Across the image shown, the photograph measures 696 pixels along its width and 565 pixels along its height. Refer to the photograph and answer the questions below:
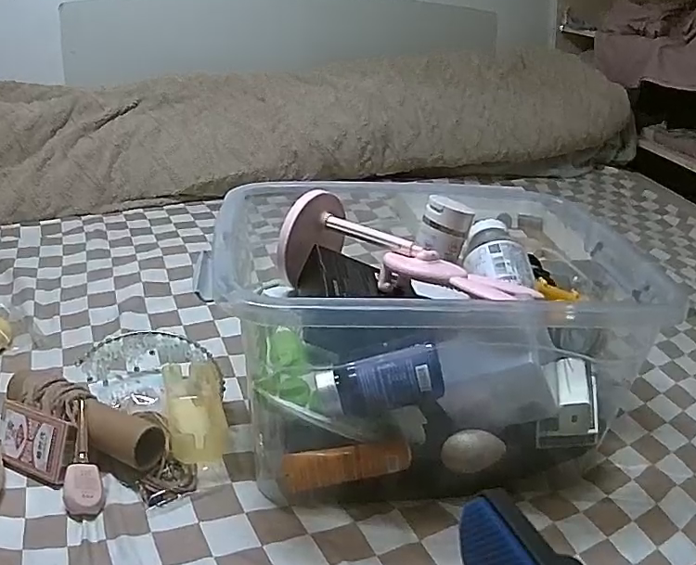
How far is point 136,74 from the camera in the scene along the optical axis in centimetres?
106.5

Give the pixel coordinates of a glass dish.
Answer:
(145, 365)

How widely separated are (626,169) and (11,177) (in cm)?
129.3

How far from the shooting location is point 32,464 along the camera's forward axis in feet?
1.105

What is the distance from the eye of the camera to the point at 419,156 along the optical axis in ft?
3.201

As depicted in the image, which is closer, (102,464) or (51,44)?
(102,464)

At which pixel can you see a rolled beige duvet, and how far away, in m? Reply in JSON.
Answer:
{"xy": [224, 134], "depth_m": 0.931}

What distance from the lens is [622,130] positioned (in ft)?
3.836

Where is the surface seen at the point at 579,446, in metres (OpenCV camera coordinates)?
(0.183, 0.119, 0.398)

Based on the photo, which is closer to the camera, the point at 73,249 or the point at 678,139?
the point at 73,249

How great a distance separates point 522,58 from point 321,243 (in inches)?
42.29

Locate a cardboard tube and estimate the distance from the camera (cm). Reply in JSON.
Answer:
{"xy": [103, 430], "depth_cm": 35.5}

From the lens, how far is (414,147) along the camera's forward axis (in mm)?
977

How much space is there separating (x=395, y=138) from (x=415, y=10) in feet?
1.363

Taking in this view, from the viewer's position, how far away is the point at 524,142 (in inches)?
41.10

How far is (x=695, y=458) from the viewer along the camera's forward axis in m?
0.440

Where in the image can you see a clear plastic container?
(470,362)

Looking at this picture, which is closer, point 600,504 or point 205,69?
point 600,504

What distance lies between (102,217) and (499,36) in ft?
3.287

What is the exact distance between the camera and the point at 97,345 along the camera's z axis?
502 millimetres

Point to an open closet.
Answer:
(688, 69)

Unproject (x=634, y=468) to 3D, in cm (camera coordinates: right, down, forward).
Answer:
(25.7, 15.1, 43.1)
